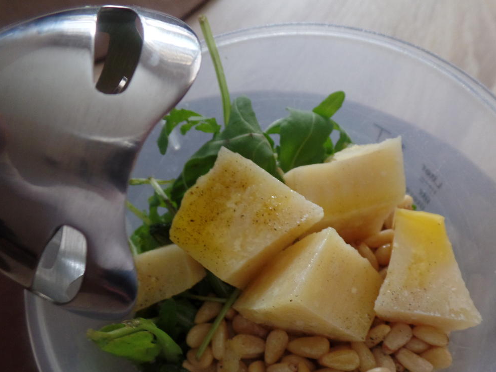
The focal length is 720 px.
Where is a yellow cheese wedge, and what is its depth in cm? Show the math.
Position in the image: (240, 218)
Endpoints: (170, 235), (319, 206)
Size in pixels = √((319 - 170)² + (235 - 206)²) = 152 px
Real size ≈ 4.0 cm
Depth = focal length × real size / size in pixels = 720 × 4.0 / 152 = 18.9 cm
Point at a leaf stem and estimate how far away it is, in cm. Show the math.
Position in the image: (216, 66)
Endpoints: (203, 15), (227, 123)
Size in pixels = √((227 - 203)² + (123 - 15)²) = 111 px
Real size ≈ 3.2 cm
Depth = focal length × real size / size in pixels = 720 × 3.2 / 111 = 20.8 cm
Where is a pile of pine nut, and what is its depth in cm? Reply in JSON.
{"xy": [307, 366], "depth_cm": 19.1}
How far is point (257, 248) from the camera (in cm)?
18.4
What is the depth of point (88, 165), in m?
0.143
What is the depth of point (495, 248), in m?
0.202
